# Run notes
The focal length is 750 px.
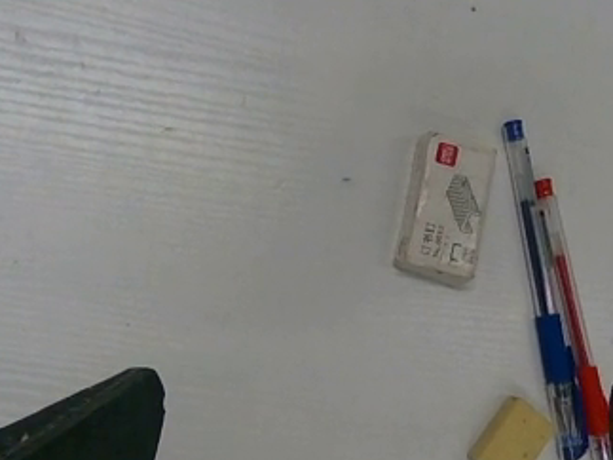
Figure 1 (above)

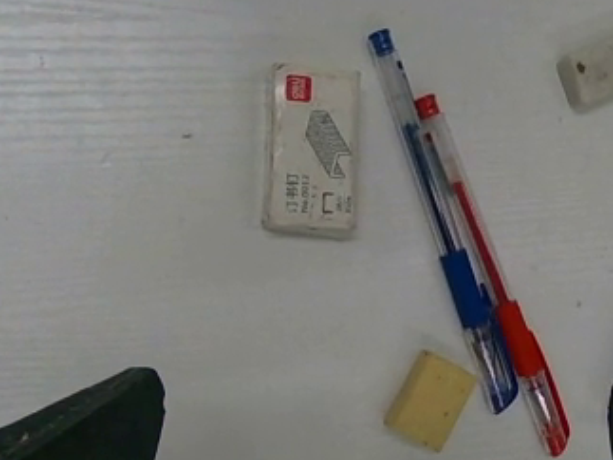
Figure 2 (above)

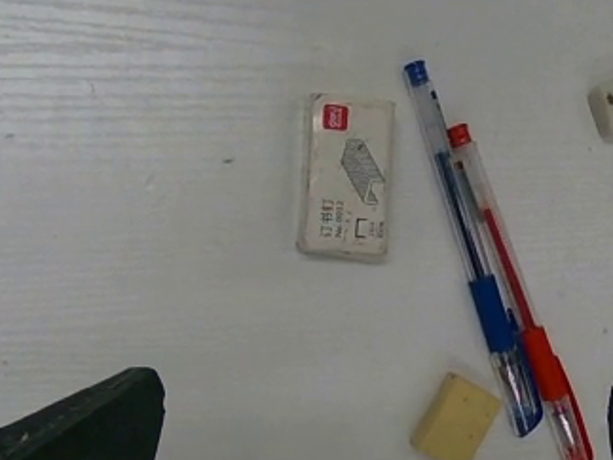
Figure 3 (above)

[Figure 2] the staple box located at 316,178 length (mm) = 54
